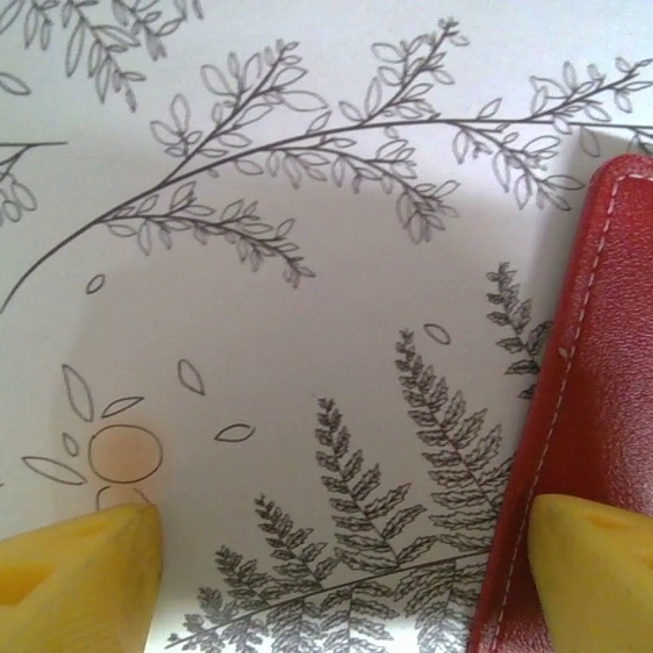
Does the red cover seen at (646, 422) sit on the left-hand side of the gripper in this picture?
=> no
